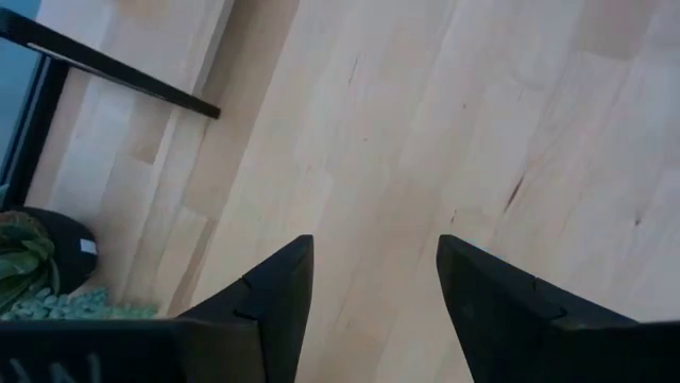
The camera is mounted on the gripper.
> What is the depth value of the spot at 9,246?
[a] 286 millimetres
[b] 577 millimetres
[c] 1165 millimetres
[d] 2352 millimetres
a
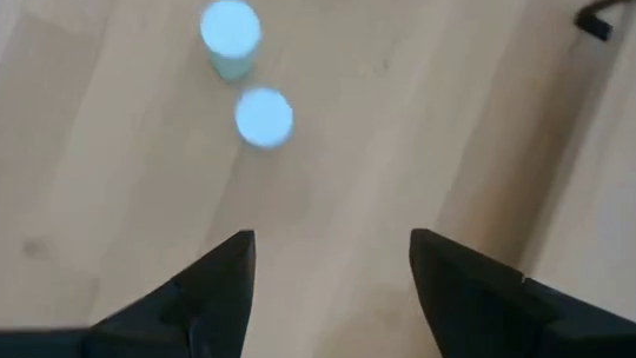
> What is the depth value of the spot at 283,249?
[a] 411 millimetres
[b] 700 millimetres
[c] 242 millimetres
c
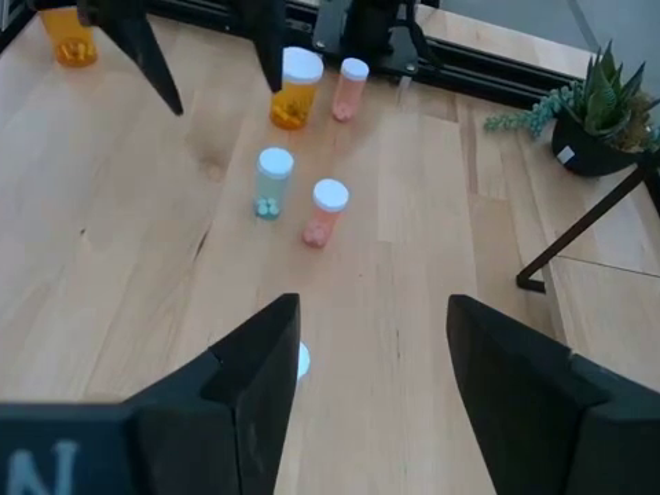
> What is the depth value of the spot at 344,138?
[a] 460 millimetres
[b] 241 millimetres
a
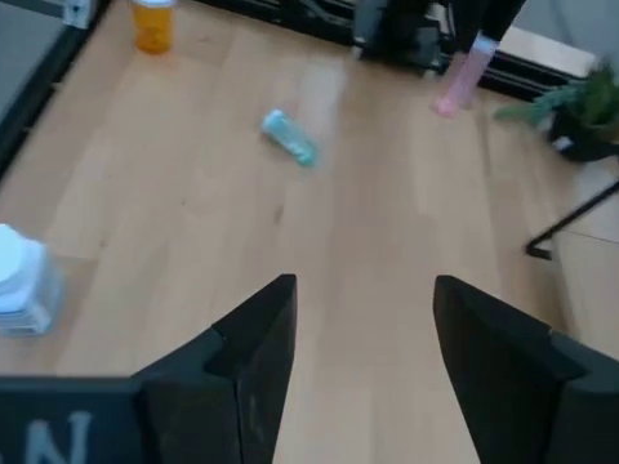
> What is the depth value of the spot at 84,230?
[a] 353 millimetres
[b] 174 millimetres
a
